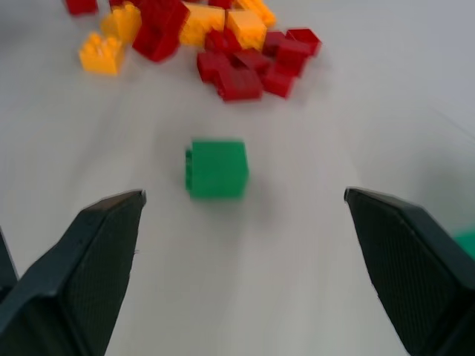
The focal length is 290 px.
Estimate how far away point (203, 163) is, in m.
0.193
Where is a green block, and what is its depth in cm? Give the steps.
Location: (217, 170)
Endpoints: (185, 169), (248, 169)
Size in the image = 248 - 185 = 63 px
Physical size: about 4.2 cm
Distance = focal length * physical size / size in the image = 290 * 4.2 / 63 = 19.3 cm
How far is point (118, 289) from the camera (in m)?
0.076
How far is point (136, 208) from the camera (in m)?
0.093
